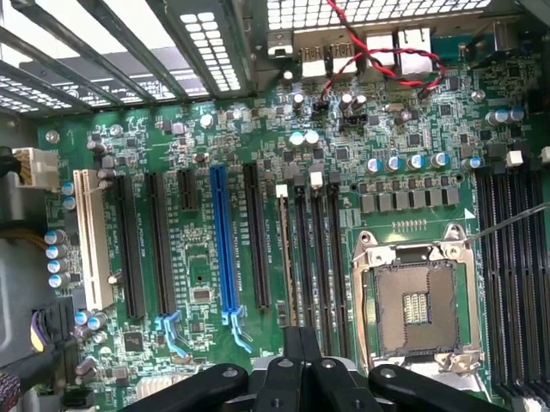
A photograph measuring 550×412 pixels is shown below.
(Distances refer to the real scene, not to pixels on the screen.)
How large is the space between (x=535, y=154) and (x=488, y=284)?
0.087 metres

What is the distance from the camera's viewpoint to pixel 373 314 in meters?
0.214

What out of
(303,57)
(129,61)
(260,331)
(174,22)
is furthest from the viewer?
(260,331)

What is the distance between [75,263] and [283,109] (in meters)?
0.167

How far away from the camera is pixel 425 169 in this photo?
21.2 centimetres

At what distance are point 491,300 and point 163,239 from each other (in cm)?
20.9

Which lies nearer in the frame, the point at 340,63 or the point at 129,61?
the point at 129,61

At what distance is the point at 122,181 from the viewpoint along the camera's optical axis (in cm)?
20.6

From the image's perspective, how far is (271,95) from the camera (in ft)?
0.704

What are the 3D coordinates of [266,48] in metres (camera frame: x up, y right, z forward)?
(0.093, -0.004, 0.194)

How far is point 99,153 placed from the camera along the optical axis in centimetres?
21.5

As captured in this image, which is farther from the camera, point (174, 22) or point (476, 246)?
point (476, 246)

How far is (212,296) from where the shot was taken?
0.217 m

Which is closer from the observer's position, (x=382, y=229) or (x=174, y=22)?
(x=174, y=22)

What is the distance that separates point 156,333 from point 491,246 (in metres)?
0.220

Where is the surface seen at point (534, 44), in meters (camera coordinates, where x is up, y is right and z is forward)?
(0.104, 0.163, 0.209)

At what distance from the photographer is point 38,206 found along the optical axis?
21.5cm

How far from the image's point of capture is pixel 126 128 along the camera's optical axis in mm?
217

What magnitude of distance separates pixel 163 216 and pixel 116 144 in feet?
0.184

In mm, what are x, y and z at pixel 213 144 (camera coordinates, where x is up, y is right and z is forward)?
(42, -39, 216)

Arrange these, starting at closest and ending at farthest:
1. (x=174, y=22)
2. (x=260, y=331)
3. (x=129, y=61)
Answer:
(x=174, y=22) < (x=129, y=61) < (x=260, y=331)

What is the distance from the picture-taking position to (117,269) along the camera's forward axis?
0.716 ft

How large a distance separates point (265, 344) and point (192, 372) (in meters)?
0.051
